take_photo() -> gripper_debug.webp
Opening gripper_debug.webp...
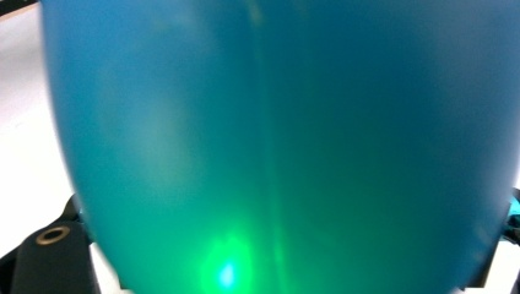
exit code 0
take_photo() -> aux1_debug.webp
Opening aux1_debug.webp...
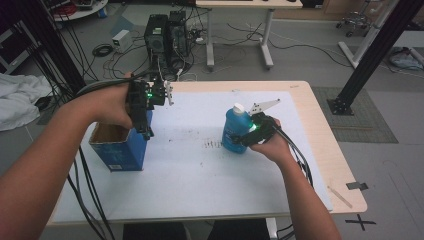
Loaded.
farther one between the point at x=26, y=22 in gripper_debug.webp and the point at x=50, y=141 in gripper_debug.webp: point at x=26, y=22 in gripper_debug.webp
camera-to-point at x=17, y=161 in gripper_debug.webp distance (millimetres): 231
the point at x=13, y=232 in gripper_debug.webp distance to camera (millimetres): 192
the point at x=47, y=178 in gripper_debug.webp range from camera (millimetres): 216
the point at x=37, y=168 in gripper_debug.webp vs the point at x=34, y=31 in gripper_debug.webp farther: point at x=34, y=31 in gripper_debug.webp
